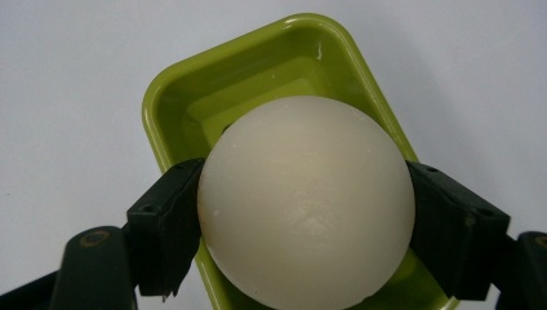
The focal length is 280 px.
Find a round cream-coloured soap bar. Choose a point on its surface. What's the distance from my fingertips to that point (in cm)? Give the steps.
Where the fingertips would meet: at (295, 171), depth ≈ 11.2 cm
Round cream-coloured soap bar: at (306, 191), depth ≈ 7.1 cm
Forward = object depth − fingertip depth = 7.1 − 11.2 = -4.1 cm
Right of the fingertips ≈ 0.0 cm
Down from the fingertips ≈ 0.3 cm
Total distance = √(forward² + right² + down²) = √((-4.1)² + 0.0² + 0.3²) = 4.1 cm
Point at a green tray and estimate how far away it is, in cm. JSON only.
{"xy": [297, 57], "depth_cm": 13.0}
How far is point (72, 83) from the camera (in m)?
0.153
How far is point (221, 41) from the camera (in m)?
0.154
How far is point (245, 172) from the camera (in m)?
0.075
